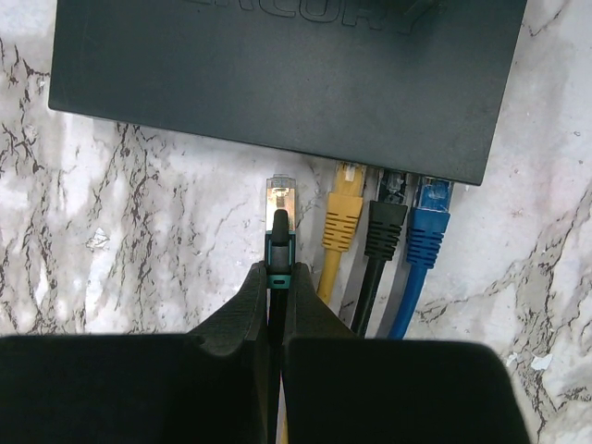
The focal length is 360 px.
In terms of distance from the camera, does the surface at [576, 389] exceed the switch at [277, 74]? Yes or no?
Yes.
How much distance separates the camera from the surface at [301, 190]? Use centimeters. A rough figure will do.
15 cm or so.
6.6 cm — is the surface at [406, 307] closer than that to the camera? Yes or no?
No.
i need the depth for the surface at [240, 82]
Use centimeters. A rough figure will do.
That's 13 cm.
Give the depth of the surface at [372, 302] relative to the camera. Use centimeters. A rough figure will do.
About 14 cm.
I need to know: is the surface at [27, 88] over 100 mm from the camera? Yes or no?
Yes.
